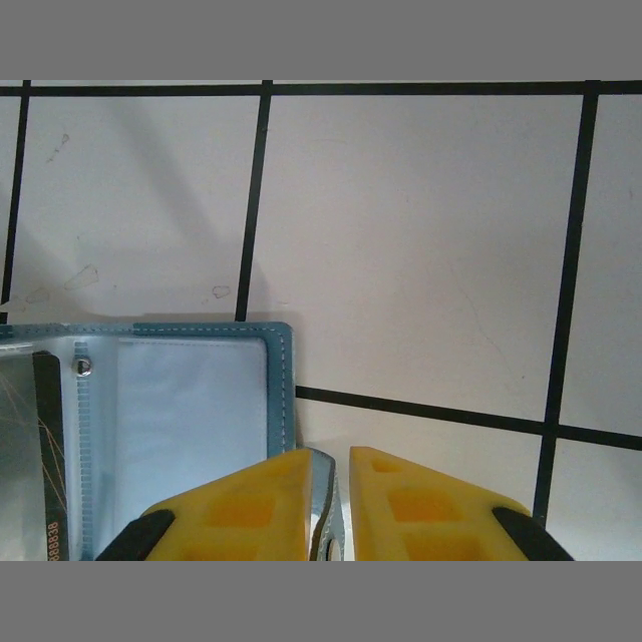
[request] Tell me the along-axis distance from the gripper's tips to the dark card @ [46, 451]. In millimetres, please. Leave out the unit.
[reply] 29
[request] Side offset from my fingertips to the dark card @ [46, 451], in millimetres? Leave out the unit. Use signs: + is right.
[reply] -93
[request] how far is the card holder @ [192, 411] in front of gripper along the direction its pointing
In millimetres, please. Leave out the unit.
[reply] 36
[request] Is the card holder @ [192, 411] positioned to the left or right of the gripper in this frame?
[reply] left
